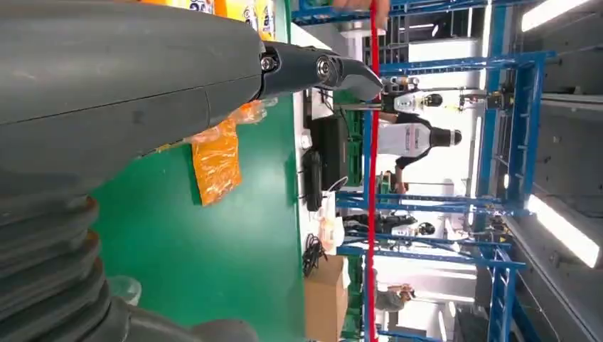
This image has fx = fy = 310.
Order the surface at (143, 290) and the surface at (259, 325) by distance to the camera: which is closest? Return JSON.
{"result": "surface at (143, 290)"}
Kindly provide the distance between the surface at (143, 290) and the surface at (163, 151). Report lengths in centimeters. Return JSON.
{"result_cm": 17.1}
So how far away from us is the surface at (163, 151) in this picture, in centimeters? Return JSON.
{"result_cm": 39.0}
